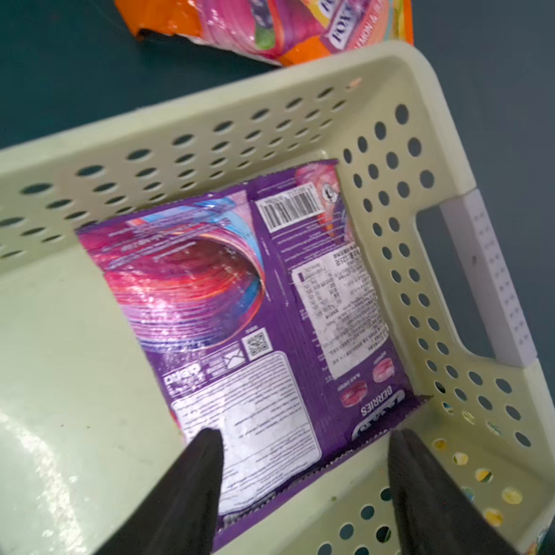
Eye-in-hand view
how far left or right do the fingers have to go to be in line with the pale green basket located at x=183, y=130 left 1.6 inches
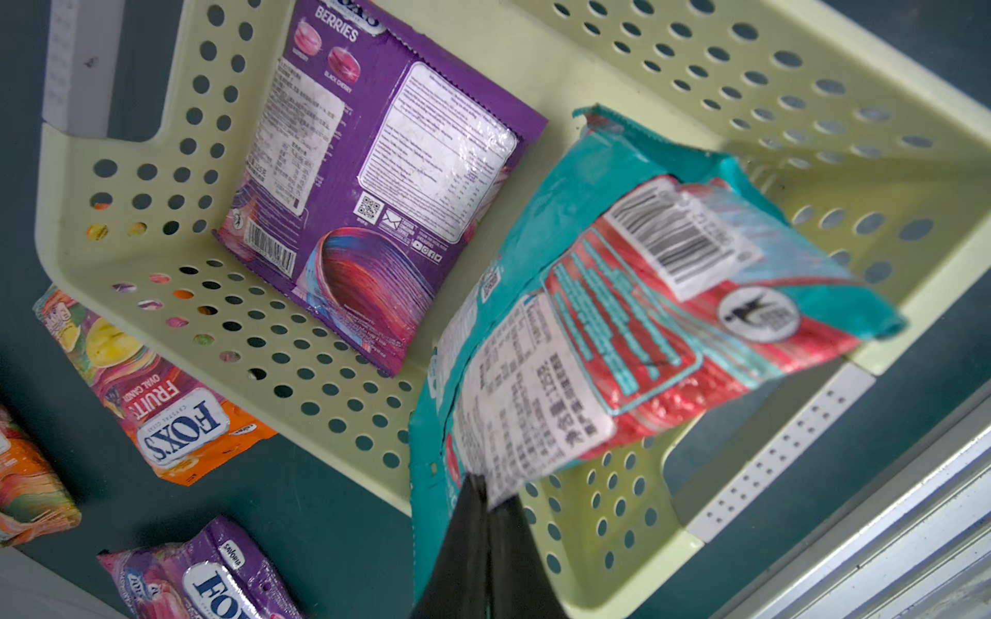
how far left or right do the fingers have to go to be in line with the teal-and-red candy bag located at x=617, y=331 right 1.0 inches
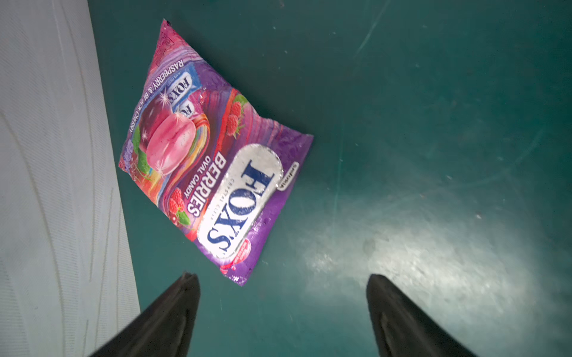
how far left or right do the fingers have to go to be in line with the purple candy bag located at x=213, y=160 left 1.9 inches
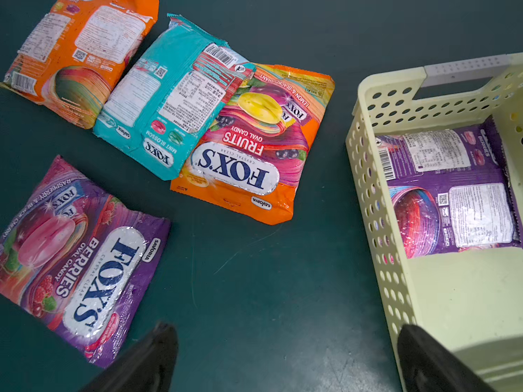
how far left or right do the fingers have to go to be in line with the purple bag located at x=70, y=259 left 7.9 inches
